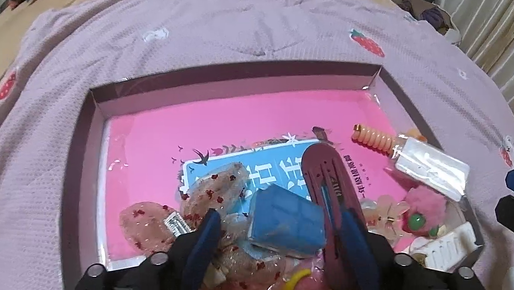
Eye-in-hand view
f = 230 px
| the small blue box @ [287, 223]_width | 5 centimeters |
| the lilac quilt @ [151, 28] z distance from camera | 24 centimeters |
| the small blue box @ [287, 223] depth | 13 centimeters |
